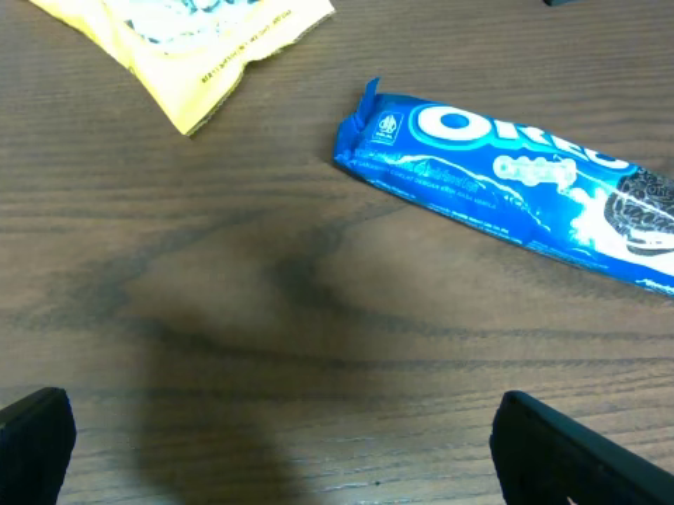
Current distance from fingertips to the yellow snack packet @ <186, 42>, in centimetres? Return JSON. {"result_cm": 19}
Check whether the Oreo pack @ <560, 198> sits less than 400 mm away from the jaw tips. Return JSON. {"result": true}
